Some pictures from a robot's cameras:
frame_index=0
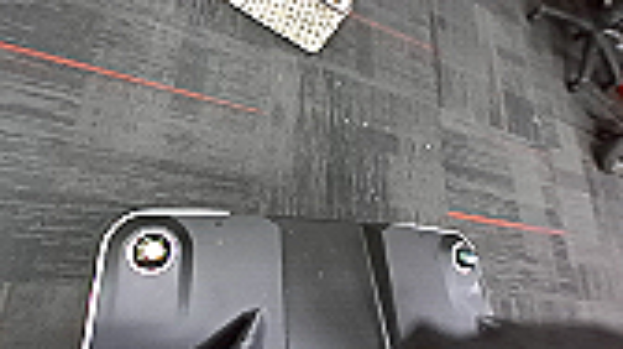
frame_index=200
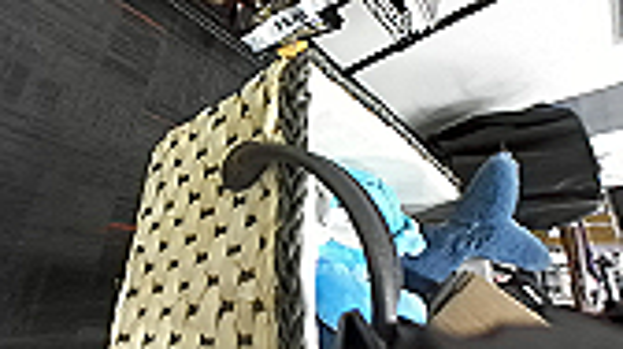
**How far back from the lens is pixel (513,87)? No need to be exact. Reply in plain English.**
From the lens, pixel (513,87) is about 165 cm away.

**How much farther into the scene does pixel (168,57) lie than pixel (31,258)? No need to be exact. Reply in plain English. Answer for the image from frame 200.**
Along the optical axis, pixel (168,57) is offset behind pixel (31,258) by 35 cm.

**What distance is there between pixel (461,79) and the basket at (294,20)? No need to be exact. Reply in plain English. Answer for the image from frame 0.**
The segment joining pixel (461,79) and the basket at (294,20) has a length of 75 cm.

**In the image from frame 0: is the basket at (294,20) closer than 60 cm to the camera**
No

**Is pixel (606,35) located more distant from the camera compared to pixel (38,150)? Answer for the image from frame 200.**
Yes

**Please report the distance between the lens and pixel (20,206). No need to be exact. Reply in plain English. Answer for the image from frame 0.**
Measured from the camera, pixel (20,206) is 58 cm away.

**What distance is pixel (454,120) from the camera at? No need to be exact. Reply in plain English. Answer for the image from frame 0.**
The camera sees pixel (454,120) at a depth of 119 cm.

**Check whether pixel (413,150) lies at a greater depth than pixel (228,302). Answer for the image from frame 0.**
Yes

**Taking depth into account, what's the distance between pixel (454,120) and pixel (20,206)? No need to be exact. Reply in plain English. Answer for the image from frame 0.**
Going straight from pixel (454,120) to pixel (20,206) covers 123 cm.

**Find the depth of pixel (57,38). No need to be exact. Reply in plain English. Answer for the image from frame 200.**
The estimated depth of pixel (57,38) from the camera is 78 cm.

